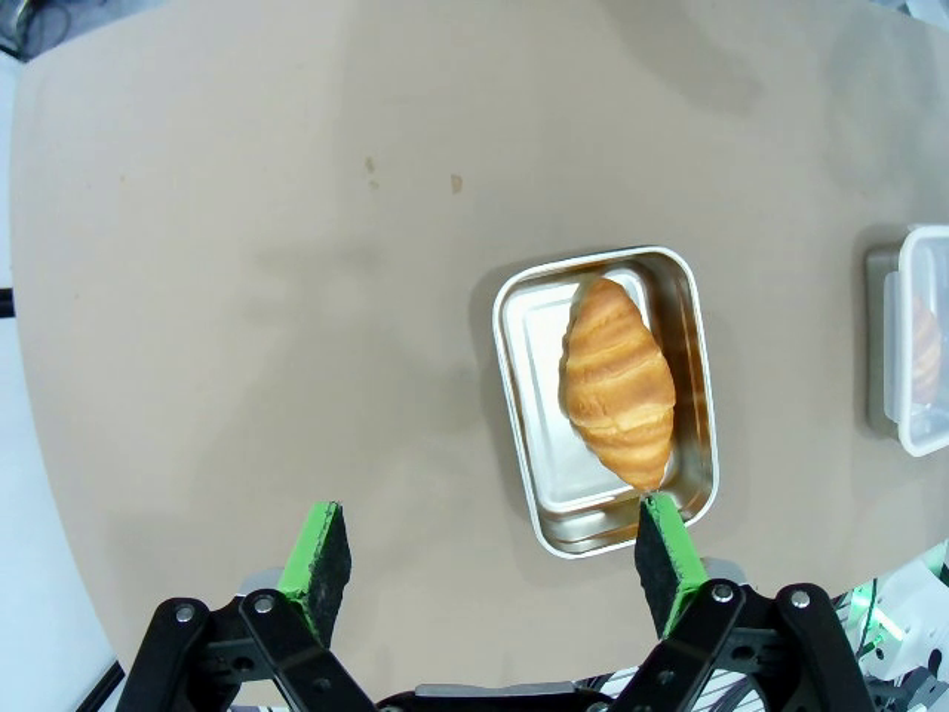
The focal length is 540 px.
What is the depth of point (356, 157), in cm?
33.4
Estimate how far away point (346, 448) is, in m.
0.360
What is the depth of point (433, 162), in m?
0.338
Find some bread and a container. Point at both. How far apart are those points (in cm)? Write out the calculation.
Bread: pixel (617, 378), depth ~ 32.1 cm
Container: pixel (908, 275), depth ~ 31.1 cm
Gap in the image plane ~ 25.4 cm
Depth gap = 32.1 - 31.1 = 1.0 cm
Total distance = sqrt(gap in the image plane**2 + depth gap**2) = sqrt(25.4**2 + 1.0**2) = 25.4 cm
